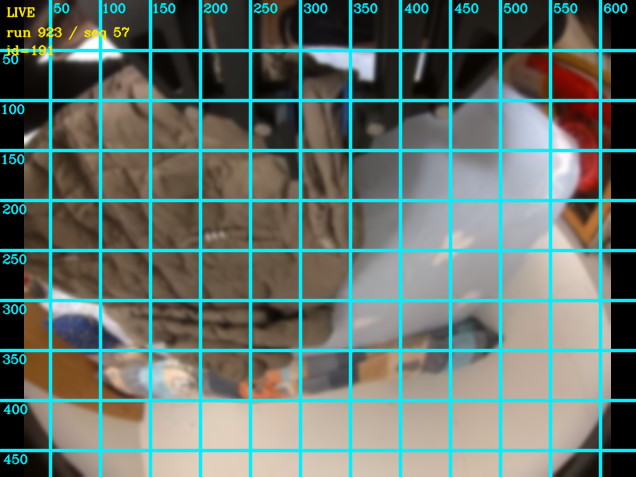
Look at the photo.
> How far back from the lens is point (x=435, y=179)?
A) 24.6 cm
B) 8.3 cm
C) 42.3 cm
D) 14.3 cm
A
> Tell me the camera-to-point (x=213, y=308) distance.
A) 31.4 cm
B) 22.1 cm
A
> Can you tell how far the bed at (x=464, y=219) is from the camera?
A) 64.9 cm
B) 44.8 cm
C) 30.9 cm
C
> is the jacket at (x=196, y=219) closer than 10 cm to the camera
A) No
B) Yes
A
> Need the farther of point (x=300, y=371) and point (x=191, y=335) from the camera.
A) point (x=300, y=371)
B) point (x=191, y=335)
A
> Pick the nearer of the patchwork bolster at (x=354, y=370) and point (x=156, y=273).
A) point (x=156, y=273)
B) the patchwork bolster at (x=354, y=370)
A
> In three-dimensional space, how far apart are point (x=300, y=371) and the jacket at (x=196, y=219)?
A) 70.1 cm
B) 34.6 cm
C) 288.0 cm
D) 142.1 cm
A
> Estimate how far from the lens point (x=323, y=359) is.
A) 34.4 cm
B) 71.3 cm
B
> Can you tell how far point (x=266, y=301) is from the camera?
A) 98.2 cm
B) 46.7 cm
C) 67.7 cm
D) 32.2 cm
D
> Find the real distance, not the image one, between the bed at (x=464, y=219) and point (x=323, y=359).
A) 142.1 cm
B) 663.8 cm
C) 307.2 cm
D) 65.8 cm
D
